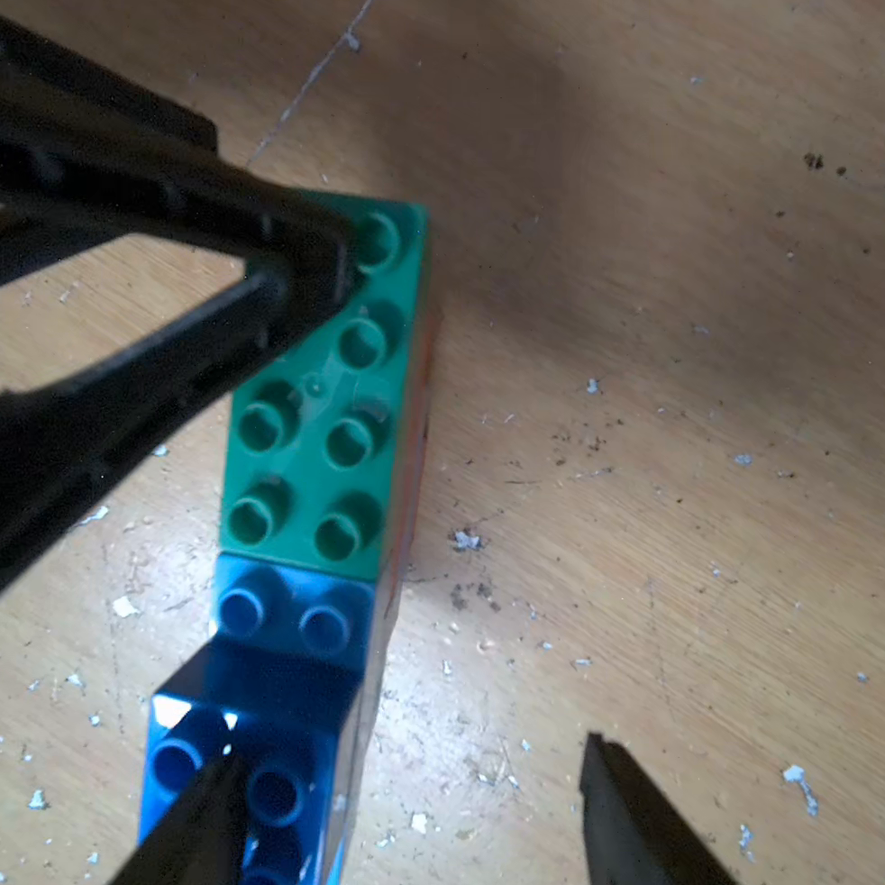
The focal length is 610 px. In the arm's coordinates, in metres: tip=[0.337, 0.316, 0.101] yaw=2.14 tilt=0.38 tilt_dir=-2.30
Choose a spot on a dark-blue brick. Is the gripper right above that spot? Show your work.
Dark-blue brick: pixel (292, 696)
Going straight down, the gripper lands at: (431, 582)
Offset right in the picture ≈ -0.018 m
Offset up in the picture ≈ 0.010 m, after correcting for the viewing angle (in raw pixels, the point is below the landing spot)
Picture right, in the arm's axes = (cos(yaw), sin(yaw)) = (cos(2.14), sin(2.14)) = (-0.539, 0.842)
Picture up, in the arm's axes = (-sin(yaw), cos(yaw)) = (-0.842, -0.539)
Move = offset right × picture right + offset up × picture up = -0.018 × (-0.539, 0.842) + 0.010 × (-0.842, -0.539) = (0.001, -0.021) m
Target = tip + move = (0.337, 0.316) + (0.001, -0.021) = (0.338, 0.295) m
Length of the move = √(0.001² + (-0.021)²) = 0.021 m
Lined up (within 0.02 m)? 0.021 ≥ 0.02, so no
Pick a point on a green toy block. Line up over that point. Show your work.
Green toy block: pixel (320, 461)
Going straight down, the gripper lands at: (431, 582)
Offset right in the picture ≈ -0.016 m
Offset up in the picture ≈ 0.045 m
Picture right, in the arm's axes = (cos(yaw), sin(yaw)) = (cos(2.14), sin(2.14)) = (-0.539, 0.842)
Picture up, in the arm's axes = (-sin(yaw), cos(yaw)) = (-0.842, -0.539)
Move = offset right × picture right + offset up × picture up = -0.016 × (-0.539, 0.842) + 0.045 × (-0.842, -0.539) = (-0.029, -0.038) m
Target = tip + move = (0.337, 0.316) + (-0.029, -0.038) = (0.308, 0.278) m
Length of the move = √((-0.029)² + (-0.038)²) = 0.048 m
Lined up to begin with (within 0.02 m)? 0.048 ≥ 0.02, so no
